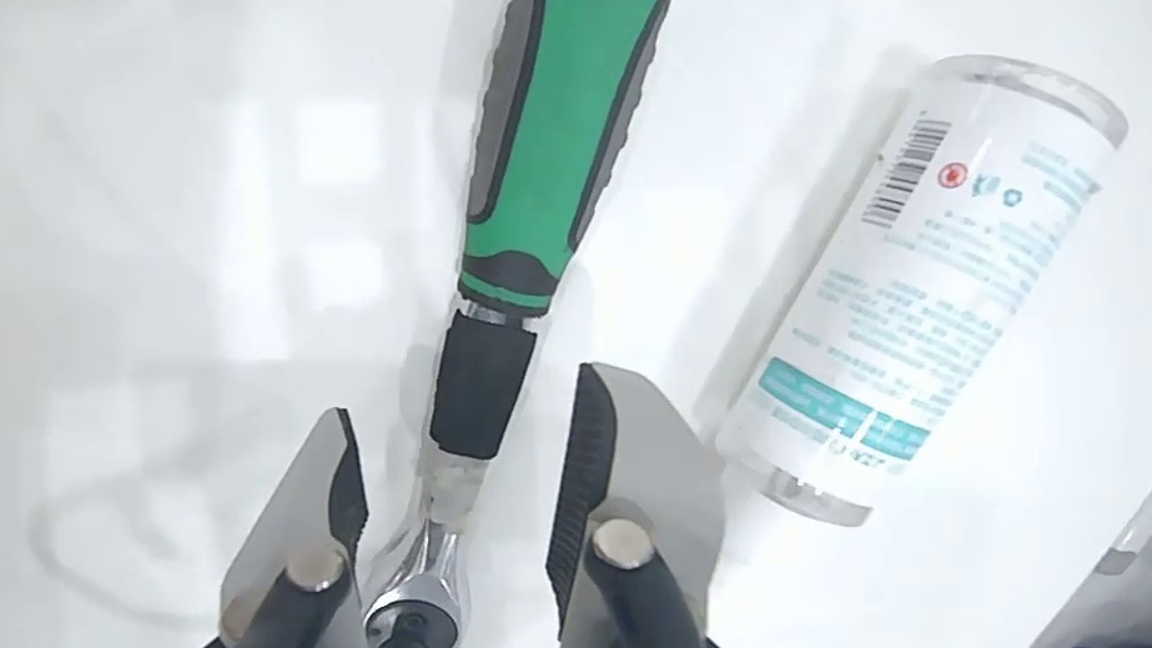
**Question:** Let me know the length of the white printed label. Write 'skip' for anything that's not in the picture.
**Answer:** 99 mm

